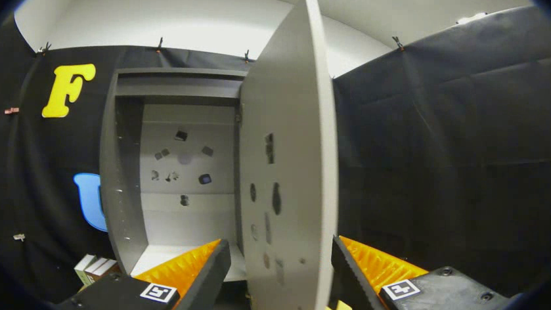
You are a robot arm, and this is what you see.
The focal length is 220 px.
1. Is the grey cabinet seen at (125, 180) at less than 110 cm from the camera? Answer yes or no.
Yes.
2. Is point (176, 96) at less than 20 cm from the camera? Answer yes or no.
No.
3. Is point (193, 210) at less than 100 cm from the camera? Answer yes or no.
Yes.
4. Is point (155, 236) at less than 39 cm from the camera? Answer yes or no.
No.
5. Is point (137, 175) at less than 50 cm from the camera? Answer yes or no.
No.
